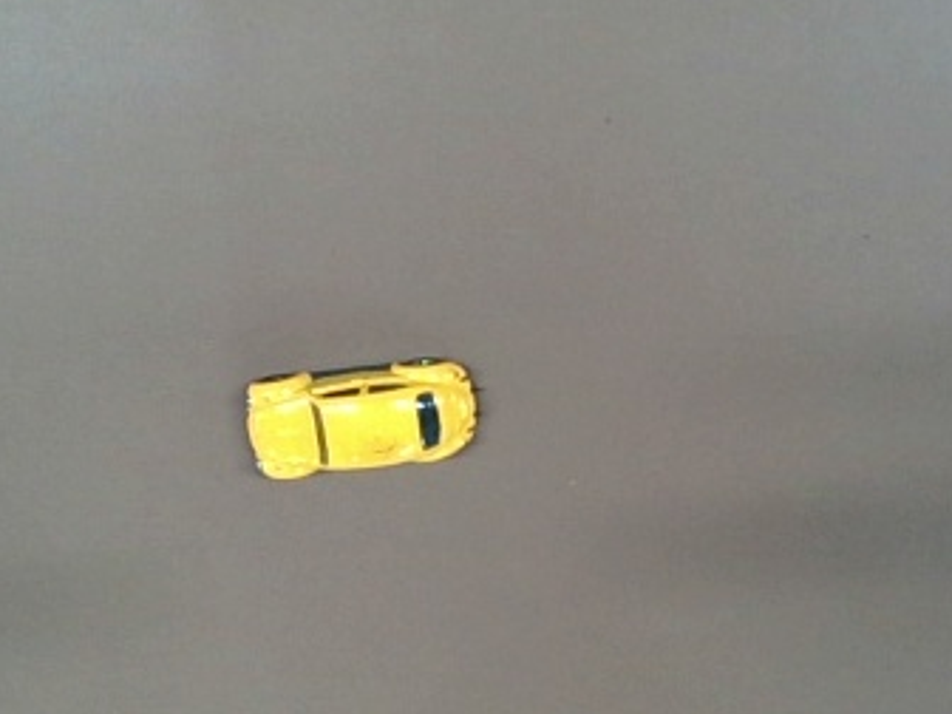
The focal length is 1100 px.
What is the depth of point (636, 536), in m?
0.537
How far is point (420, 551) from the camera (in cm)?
54.4
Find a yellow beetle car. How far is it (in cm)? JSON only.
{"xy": [358, 420], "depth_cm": 49.5}
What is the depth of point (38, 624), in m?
0.560
